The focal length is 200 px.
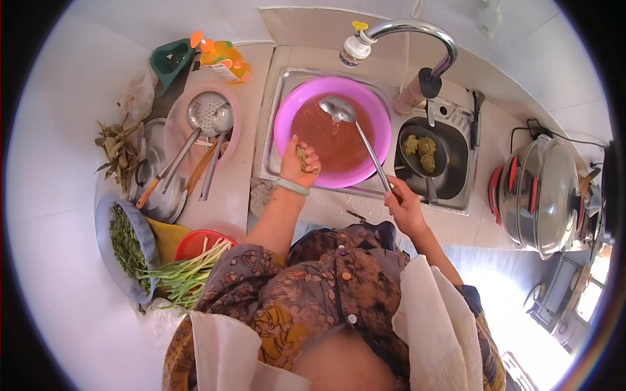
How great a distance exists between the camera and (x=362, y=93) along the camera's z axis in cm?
55.7

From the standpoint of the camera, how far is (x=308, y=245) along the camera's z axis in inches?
15.89

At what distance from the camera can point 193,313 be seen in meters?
0.14

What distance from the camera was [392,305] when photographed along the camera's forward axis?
19.7cm

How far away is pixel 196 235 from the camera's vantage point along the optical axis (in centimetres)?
60.2

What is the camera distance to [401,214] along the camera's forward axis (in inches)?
14.49

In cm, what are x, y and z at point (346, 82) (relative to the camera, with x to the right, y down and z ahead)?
(11.2, -34.0, 55.7)

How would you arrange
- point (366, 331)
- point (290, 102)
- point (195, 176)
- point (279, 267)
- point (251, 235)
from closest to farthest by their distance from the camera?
point (366, 331), point (279, 267), point (251, 235), point (195, 176), point (290, 102)

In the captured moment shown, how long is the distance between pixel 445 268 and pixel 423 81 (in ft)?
1.29

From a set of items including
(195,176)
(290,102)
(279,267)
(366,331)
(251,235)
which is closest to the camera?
(366,331)

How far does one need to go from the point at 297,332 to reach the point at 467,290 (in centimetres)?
31.4

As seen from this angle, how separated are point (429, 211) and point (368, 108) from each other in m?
0.38

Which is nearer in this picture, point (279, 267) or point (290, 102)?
point (279, 267)

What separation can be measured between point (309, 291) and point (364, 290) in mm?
67

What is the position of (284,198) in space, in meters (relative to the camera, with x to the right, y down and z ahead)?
(-0.053, 0.015, 0.390)

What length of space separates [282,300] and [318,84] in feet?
1.95

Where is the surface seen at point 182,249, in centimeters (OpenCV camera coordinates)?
(-46.4, 21.1, 59.3)

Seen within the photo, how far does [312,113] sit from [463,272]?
1494mm

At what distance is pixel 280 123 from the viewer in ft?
1.94

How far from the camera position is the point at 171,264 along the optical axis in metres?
0.53

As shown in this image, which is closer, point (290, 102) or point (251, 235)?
point (251, 235)

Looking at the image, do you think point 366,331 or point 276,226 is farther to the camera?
point 276,226

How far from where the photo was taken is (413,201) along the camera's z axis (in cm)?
36.3
